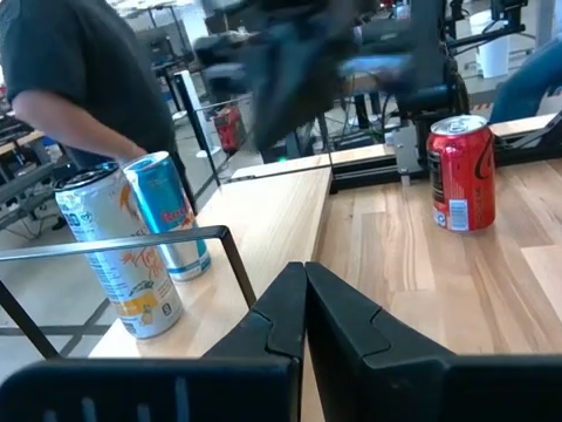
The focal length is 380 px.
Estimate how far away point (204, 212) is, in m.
0.579
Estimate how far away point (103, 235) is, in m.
0.301
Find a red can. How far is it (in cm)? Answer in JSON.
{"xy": [461, 138], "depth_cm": 37.5}
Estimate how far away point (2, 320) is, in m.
2.242
